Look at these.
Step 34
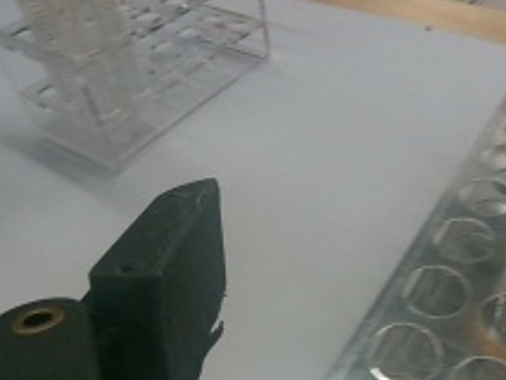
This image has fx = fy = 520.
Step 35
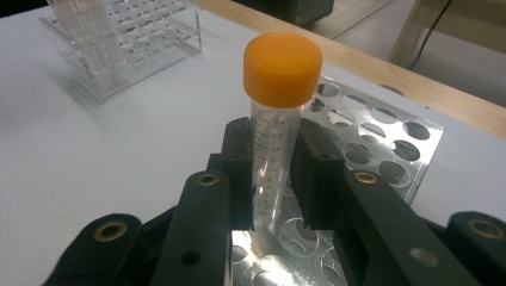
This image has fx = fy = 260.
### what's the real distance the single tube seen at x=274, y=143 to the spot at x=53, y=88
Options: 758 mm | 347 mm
347 mm

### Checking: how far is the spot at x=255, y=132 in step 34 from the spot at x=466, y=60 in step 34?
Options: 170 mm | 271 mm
170 mm

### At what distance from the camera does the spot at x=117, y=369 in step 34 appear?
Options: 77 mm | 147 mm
77 mm

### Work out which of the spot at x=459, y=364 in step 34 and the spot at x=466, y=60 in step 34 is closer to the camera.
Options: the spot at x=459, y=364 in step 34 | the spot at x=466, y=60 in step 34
the spot at x=459, y=364 in step 34

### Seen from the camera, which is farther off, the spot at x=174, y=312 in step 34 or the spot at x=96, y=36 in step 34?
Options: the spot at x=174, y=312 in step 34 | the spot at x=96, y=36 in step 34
the spot at x=96, y=36 in step 34

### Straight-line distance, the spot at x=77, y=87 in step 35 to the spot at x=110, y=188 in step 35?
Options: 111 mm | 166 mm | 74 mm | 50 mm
166 mm

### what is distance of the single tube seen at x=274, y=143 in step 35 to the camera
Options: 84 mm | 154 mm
84 mm

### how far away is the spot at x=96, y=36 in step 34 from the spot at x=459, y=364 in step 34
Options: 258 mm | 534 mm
258 mm

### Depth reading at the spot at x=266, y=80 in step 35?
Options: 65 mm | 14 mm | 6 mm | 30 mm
65 mm

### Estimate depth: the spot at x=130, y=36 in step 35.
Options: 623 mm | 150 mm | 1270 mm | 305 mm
305 mm

